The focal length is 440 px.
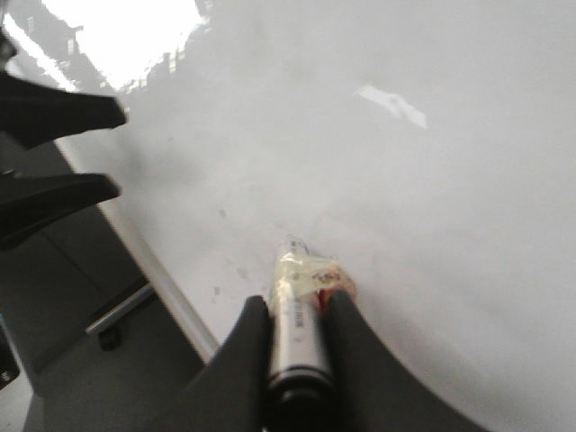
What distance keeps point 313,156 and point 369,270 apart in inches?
2.85

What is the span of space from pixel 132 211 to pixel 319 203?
0.216 m

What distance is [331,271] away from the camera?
12.1 cm

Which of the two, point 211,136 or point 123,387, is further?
point 123,387

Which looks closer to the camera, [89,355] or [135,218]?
[135,218]

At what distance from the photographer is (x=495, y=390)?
197 mm

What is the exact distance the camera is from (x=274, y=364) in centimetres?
8.4

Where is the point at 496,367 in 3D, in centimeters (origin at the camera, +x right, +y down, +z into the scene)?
(9.0, 7.1, 19.5)

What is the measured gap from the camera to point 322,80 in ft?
0.817

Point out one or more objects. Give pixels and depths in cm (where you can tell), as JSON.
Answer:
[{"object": "marker", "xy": [293, 316], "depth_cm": 9.9}, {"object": "caster", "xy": [110, 338]}]

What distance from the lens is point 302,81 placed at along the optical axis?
259mm

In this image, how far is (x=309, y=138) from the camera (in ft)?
0.841

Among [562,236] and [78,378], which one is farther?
[78,378]

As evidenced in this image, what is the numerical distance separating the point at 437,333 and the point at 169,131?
251 millimetres

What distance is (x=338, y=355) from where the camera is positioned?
83 millimetres

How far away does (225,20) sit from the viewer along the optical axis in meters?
0.306

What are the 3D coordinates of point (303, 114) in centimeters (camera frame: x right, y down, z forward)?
(0.7, -5.4, 25.9)

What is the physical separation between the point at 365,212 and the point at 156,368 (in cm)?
119.3
